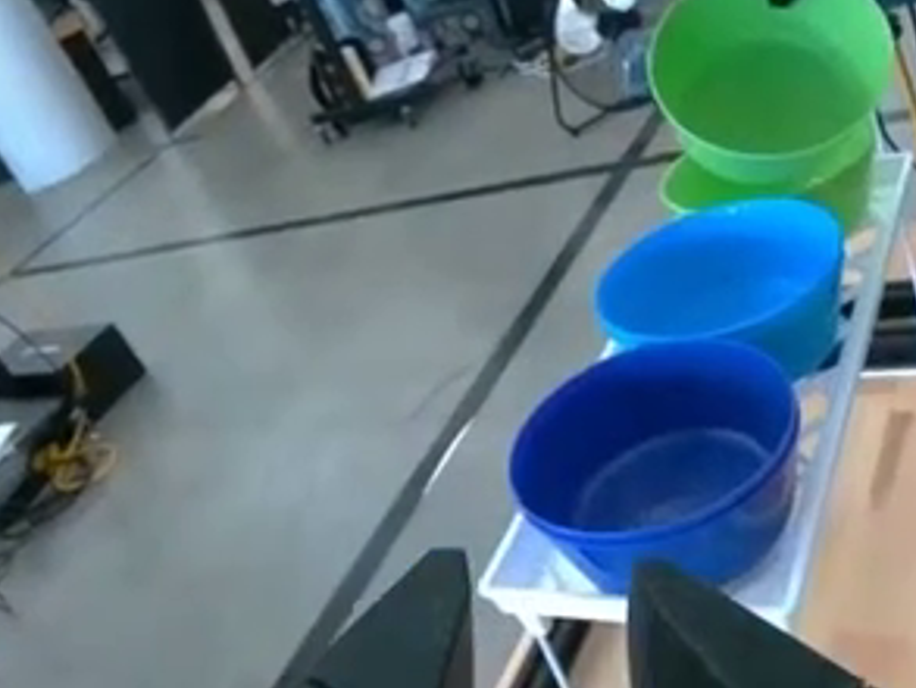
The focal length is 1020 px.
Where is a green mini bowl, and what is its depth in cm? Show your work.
Position in the image: (764, 70)
Edge pixels: (651, 80), (885, 86)
Apparent size = sqrt((885 - 651)**2 + (86 - 80)**2) = 234 px
Physical size ~ 11.9 cm
Depth = focal length * physical size / apparent size = 1020 * 11.9 / 234 = 51.9 cm
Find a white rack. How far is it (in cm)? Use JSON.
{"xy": [536, 586], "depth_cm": 42.3}
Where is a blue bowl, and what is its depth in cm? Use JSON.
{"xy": [723, 276], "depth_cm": 52.9}
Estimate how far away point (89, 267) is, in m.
4.69
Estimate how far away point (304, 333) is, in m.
3.27
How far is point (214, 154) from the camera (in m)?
5.33
